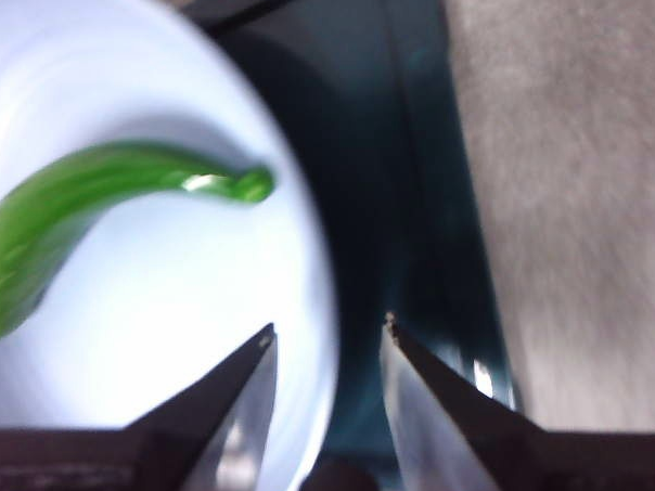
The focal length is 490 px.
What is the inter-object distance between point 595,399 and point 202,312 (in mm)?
127

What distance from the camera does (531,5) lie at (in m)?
0.119

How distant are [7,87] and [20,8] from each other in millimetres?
36

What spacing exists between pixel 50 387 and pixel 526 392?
200mm

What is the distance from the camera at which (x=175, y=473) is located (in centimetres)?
6.6

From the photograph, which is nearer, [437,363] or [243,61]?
[437,363]

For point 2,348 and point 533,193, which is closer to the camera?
point 533,193

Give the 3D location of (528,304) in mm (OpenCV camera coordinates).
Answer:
(55, 16, 133)

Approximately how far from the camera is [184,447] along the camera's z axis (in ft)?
0.226

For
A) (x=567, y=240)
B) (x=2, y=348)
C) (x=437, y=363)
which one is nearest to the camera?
(x=437, y=363)

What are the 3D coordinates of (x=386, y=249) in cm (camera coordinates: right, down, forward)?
(1.8, 0.1, 14.4)

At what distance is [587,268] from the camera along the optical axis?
4.91 inches

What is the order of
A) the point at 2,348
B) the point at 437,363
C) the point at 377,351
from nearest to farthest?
1. the point at 437,363
2. the point at 377,351
3. the point at 2,348

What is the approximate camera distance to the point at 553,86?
0.120 meters

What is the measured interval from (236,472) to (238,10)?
13.0 cm

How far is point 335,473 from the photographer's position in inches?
3.75

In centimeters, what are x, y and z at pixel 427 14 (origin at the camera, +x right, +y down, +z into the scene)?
(2.6, -5.9, 12.5)

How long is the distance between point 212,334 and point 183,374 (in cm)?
2.4

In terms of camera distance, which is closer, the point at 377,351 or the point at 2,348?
the point at 377,351

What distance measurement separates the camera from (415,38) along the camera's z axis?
12.8cm

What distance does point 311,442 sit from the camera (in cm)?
14.0

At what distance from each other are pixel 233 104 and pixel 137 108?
0.145ft

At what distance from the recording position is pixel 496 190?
5.15 inches
